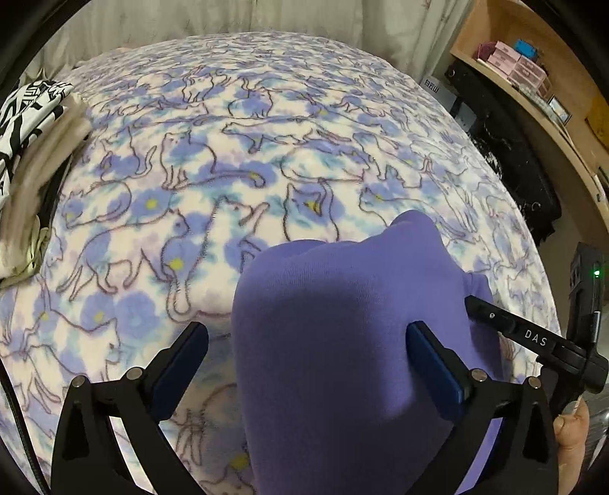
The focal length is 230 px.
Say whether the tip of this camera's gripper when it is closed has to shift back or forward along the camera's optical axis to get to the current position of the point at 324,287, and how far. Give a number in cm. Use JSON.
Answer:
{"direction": "back", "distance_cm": 3.4}

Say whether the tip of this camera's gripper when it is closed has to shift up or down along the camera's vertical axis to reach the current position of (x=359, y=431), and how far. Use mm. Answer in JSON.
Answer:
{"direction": "down", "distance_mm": 37}

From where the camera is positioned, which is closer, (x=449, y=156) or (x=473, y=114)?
(x=449, y=156)

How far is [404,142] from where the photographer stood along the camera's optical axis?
343 millimetres

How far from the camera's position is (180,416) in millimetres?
126

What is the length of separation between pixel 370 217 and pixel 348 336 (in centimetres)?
18.4

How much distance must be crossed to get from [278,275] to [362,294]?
0.037m

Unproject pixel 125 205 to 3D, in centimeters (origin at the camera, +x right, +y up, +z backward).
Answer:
(-18.5, 5.5, -18.7)

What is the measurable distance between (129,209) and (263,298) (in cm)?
19.3

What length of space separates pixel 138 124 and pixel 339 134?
11.76 inches

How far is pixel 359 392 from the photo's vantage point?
82 mm

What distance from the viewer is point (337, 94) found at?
14.37 inches

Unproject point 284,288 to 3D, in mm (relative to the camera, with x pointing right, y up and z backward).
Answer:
(-8, -13, -99)

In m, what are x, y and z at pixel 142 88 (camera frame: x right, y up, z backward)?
(-0.297, 0.313, -0.269)

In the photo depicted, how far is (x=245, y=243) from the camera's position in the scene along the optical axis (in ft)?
0.657

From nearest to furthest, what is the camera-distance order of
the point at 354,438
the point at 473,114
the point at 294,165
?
the point at 354,438 → the point at 294,165 → the point at 473,114

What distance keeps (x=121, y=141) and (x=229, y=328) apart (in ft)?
0.951

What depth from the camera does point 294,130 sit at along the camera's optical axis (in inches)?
11.21

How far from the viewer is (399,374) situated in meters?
0.087

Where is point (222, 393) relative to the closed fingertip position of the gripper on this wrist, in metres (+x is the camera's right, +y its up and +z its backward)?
(-0.058, -0.064, -0.013)

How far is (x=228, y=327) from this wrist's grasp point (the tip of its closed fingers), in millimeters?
70

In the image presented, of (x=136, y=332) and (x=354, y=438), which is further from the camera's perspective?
(x=136, y=332)

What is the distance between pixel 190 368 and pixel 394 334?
0.092 metres

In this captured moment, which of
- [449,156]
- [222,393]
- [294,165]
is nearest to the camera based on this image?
[222,393]

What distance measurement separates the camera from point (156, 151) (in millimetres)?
222

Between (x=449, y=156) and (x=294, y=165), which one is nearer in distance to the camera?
(x=294, y=165)

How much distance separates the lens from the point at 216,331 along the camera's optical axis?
0.536 feet
